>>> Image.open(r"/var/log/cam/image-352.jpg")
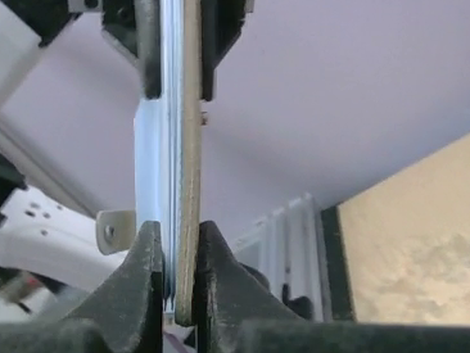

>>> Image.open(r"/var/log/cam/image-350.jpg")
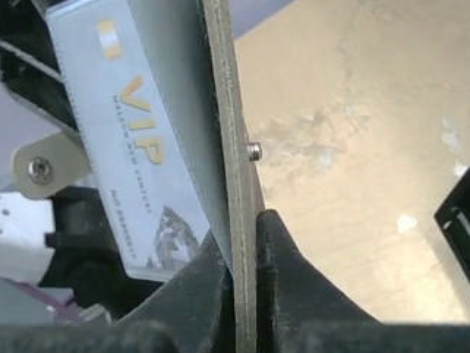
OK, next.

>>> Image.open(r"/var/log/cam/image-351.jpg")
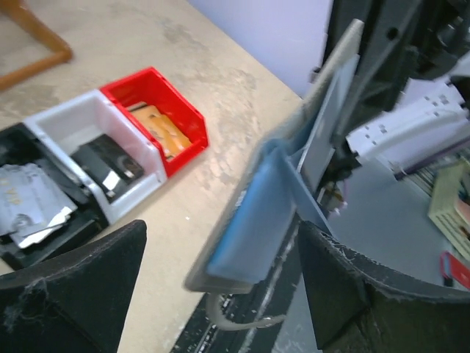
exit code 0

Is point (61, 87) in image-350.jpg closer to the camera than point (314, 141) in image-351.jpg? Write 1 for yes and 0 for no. 0
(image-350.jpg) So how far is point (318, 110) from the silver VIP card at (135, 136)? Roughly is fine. around 458 mm
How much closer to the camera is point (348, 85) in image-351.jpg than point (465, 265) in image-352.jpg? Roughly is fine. 317 mm
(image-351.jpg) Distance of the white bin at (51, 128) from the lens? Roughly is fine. around 426 mm
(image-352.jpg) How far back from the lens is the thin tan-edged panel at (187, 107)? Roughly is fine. around 106 mm
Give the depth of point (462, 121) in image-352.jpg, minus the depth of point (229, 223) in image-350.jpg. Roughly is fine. 571 mm
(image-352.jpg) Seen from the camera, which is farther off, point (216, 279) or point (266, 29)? point (266, 29)
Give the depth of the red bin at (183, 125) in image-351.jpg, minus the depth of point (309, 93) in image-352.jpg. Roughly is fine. -100 mm
